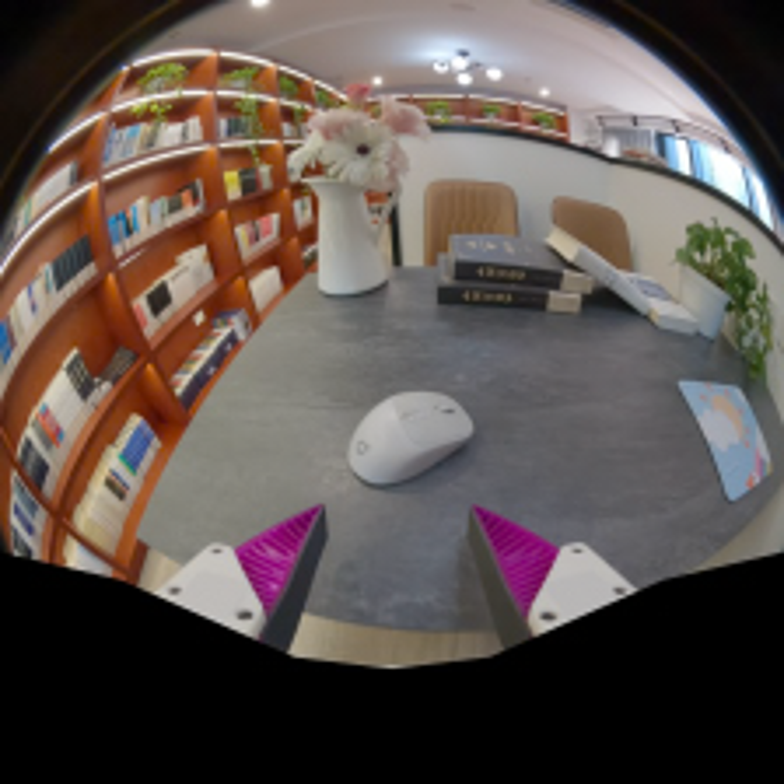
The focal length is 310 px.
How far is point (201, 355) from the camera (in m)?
1.484
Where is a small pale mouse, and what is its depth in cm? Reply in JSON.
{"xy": [407, 435], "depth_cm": 22.7}
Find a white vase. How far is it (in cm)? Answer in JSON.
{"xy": [348, 257], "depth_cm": 46.4}
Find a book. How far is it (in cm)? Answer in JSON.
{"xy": [449, 292], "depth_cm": 43.5}
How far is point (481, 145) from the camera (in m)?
0.993
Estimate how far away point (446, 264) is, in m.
0.492
